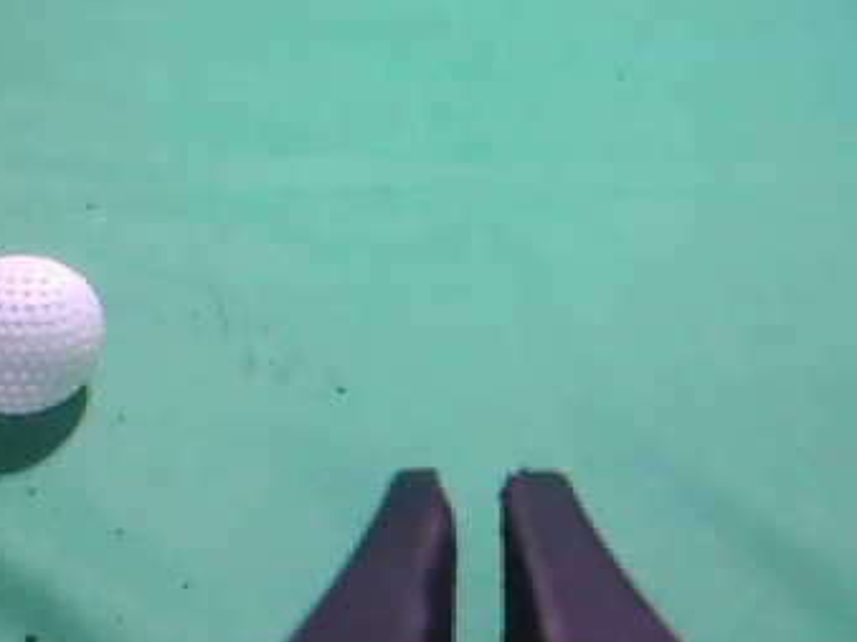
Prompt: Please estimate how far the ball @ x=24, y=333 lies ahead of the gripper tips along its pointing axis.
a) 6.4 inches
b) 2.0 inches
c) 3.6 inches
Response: a

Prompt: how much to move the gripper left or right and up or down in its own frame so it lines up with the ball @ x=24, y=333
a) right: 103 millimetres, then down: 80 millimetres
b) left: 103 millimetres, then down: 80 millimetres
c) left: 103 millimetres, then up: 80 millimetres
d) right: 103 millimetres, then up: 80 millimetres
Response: b

